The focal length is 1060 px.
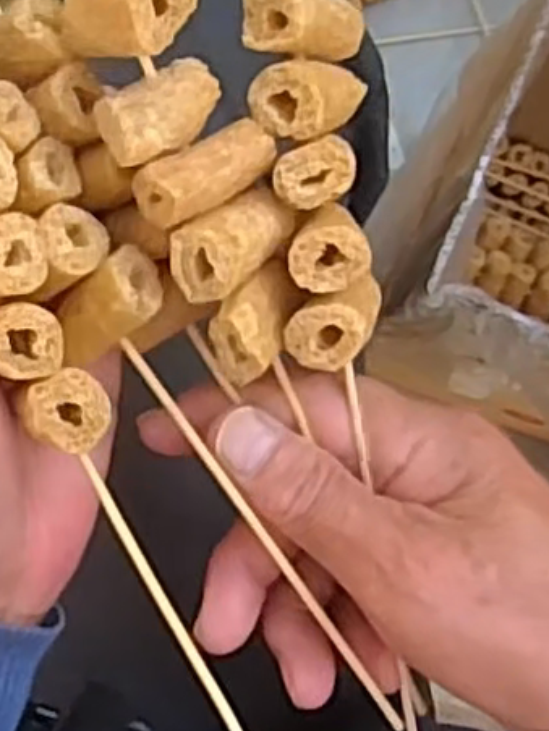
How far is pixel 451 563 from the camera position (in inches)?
10.47

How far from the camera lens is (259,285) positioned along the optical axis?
0.882ft

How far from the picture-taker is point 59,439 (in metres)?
0.24

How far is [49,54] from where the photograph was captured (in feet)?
0.84

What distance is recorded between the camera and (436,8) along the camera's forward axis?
0.84 metres

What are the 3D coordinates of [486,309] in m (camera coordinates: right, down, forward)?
(0.095, -0.026, 0.488)

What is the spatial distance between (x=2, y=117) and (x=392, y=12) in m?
0.65

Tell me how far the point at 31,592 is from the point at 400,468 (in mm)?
102

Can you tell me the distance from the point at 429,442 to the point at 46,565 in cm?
10.6

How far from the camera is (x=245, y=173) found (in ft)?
0.85

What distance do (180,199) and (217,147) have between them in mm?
19

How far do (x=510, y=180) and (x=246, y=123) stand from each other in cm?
55.0

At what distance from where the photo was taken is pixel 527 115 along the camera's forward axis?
0.75m

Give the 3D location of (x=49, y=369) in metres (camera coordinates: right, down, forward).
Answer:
(-0.052, 0.001, 0.242)

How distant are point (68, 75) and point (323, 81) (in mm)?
63

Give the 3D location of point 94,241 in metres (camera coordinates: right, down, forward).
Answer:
(-0.045, -0.031, 0.260)

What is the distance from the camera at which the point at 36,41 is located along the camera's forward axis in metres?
0.25

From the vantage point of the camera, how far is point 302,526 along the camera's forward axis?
27.9 cm
